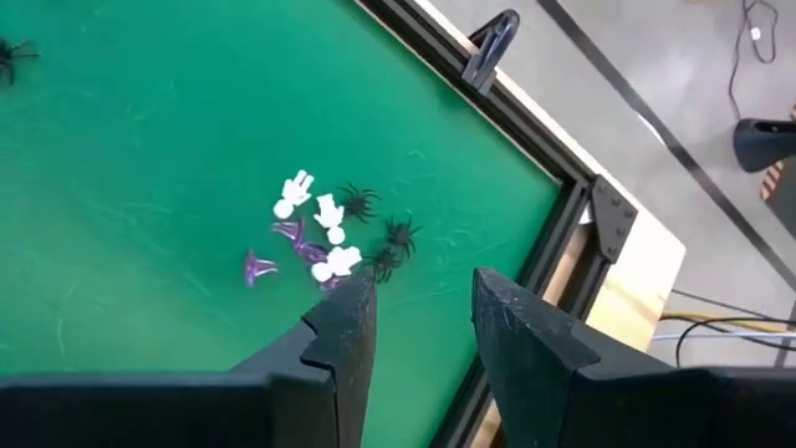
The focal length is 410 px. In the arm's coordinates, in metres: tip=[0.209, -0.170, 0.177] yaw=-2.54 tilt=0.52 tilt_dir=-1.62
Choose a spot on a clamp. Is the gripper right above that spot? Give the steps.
Clamp: at (490, 45)
Spot straight below the gripper: (321, 259)
Offset right in the picture ≈ 0.126 m
Offset up in the picture ≈ 0.167 m
Picture right, in the arm's axes = (cos(yaw), sin(yaw)) = (cos(-2.54), sin(-2.54)) = (-0.824, -0.566)
Picture up, in the arm's axes = (-sin(yaw), cos(yaw)) = (0.566, -0.824)
Move = offset right × picture right + offset up × picture up = 0.126 × (-0.824, -0.566) + 0.167 × (0.566, -0.824) = (-0.009, -0.209) m
Goal = tip + move = (0.209, -0.170) + (-0.009, -0.209) = (0.200, -0.379) m
Length of the move = √((-0.009)² + (-0.209)²) = 0.209 m
Lined up (within 0.02 m)? 0.209 ≥ 0.02, so no
